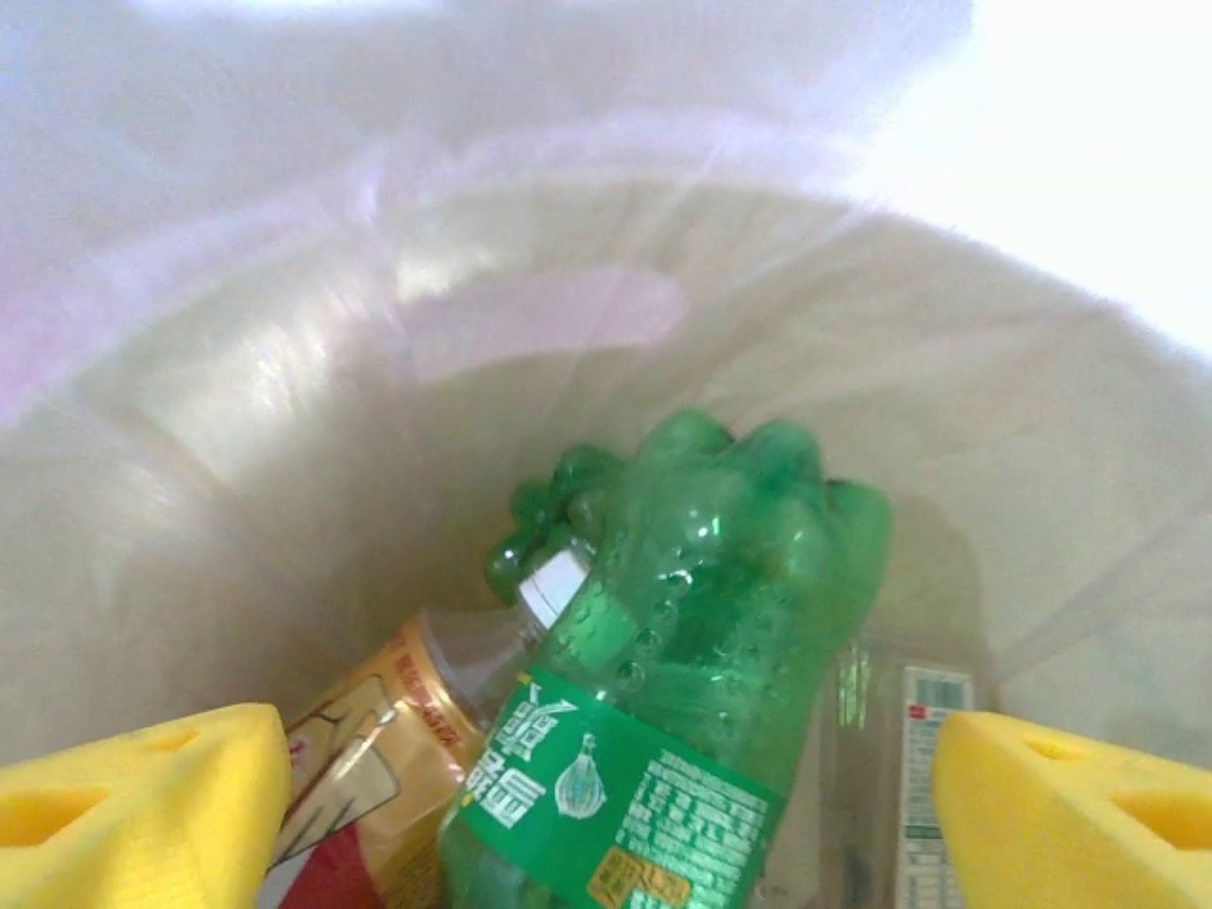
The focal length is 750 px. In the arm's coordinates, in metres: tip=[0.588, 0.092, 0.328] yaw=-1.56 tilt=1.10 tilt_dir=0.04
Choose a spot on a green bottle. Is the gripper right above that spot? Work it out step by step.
Green bottle: at (629, 784)
Spot straight below the gripper: (623, 824)
Error right in the image ≈ 0.001 m
Error up in the image ≈ 0.006 m
Image right, in the arm's axes = (cos(yaw), sin(yaw)) = (cos(-1.56), sin(-1.56)) = (0.011, -1.000)
Image up, in the arm's axes = (-sin(yaw), cos(yaw)) = (1.000, 0.011)
Move = error right * image right + error up * image up = 0.001 * (0.011, -1.000) + 0.006 * (1.000, 0.011) = (0.006, -0.001) m
New position = tip + move = (0.588, 0.092) + (0.006, -0.001) = (0.594, 0.091) m
Length of the move = sqrt(0.006^2 + (-0.001)^2) = 0.006 m
Lined up (within 0.02 m)? 0.006 < 0.02, so yes
